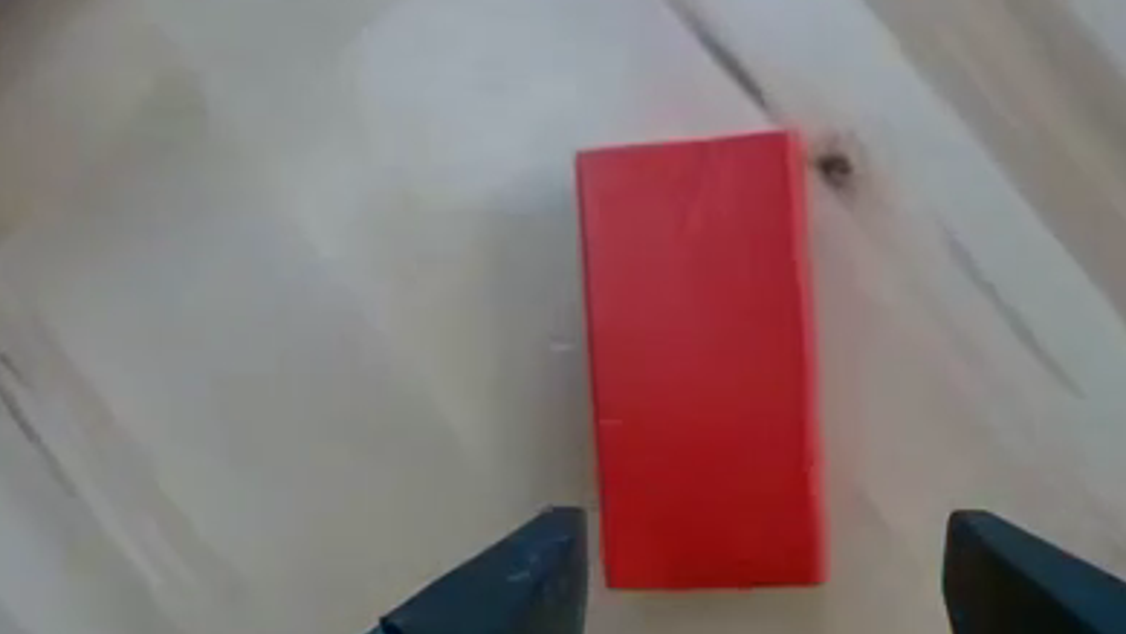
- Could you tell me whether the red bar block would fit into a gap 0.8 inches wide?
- No.
